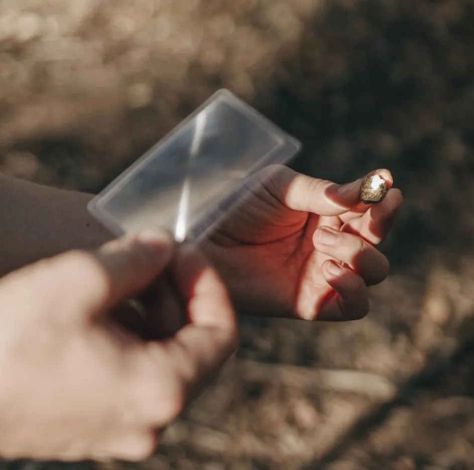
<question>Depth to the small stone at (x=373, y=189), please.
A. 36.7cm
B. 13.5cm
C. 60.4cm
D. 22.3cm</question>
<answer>A</answer>
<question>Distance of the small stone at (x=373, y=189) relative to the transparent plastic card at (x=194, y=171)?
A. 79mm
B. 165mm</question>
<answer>A</answer>
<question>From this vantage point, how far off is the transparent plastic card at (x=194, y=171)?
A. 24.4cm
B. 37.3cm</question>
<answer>B</answer>
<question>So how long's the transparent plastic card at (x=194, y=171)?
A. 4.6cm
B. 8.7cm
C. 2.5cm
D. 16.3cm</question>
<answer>B</answer>
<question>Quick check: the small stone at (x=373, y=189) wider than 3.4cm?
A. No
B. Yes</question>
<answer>A</answer>
